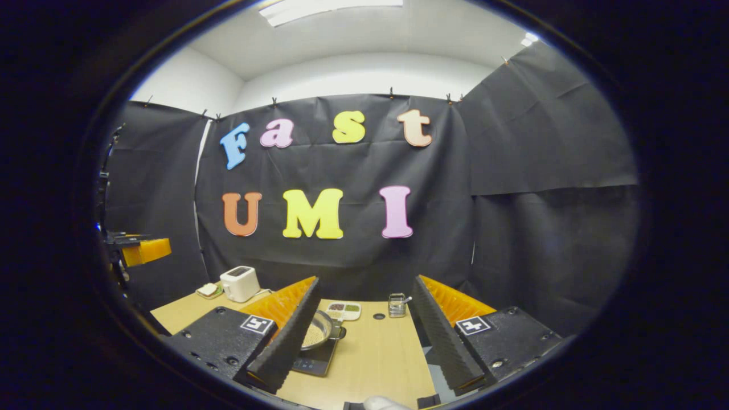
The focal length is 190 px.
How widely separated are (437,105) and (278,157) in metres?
1.159

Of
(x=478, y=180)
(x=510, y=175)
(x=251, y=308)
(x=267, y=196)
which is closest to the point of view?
(x=251, y=308)

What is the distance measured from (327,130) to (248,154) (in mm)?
609

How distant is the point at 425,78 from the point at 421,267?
162.7cm

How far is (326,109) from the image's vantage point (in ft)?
3.584

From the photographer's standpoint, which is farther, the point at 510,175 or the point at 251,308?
the point at 510,175

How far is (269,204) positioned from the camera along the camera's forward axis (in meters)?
1.028

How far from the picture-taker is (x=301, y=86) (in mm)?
1176

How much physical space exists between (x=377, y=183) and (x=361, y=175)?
112 mm

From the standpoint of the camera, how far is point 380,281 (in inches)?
37.93

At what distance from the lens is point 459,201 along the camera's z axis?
0.950 metres

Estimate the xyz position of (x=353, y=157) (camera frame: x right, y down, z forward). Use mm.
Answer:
(-80, -350, 1057)

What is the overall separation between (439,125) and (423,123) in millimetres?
108

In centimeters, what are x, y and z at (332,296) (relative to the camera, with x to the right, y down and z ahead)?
(-19.9, 57.4, 96.7)

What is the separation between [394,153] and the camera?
40.38 inches

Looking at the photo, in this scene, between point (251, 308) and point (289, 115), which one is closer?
point (251, 308)

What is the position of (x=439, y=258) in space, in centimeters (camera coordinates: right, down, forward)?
(39.8, 30.2, 93.7)

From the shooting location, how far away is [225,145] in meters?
1.085

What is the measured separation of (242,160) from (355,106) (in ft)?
2.979

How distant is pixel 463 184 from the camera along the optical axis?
956mm

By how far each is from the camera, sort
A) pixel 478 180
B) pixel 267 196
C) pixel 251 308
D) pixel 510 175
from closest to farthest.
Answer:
pixel 251 308 → pixel 510 175 → pixel 478 180 → pixel 267 196

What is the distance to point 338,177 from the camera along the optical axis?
1.051 m
